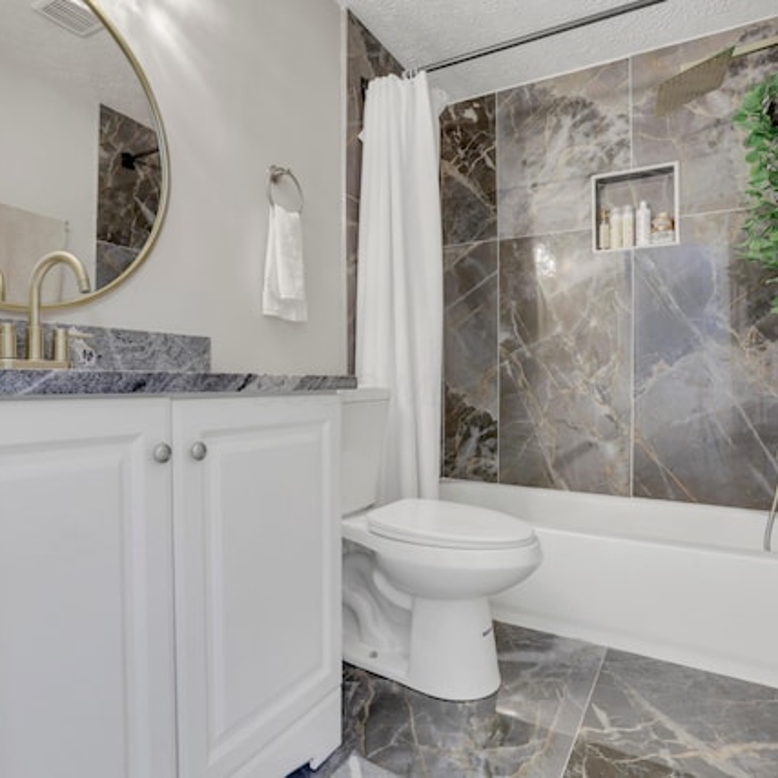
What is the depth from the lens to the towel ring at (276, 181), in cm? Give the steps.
Edge pixels: (270, 165), (301, 212)
Physical span parallel to the image plane ≈ 19.2 cm
Apparent span = √((301 - 270)² + (212 - 165)²) = 56 px
Focal length ≈ 540 px
Depth = focal length · physical span / apparent span = 540 · 19.2 / 56 = 185.1 cm
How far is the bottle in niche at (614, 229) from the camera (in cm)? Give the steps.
Edge pixels: (615, 207), (616, 250)
Physical span parallel to the image plane ≈ 19.6 cm
Apparent span = √((616 - 615)² + (250 - 207)²) = 43 px
Depth = focal length · physical span / apparent span = 540 · 19.6 / 43 = 246.1 cm
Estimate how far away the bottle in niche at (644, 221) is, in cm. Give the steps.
Edge pixels: (643, 201), (643, 246)
Physical span parallel to the image plane ≈ 20.4 cm
Apparent span = 246 - 201 = 45 px
Depth = focal length · physical span / apparent span = 540 · 20.4 / 45 = 244.8 cm
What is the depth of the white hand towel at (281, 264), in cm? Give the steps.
Edge pixels: (284, 208), (284, 320)
Physical span parallel to the image plane ≈ 37.6 cm
Apparent span = 320 - 208 = 112 px
Depth = focal length · physical span / apparent span = 540 · 37.6 / 112 = 181.3 cm
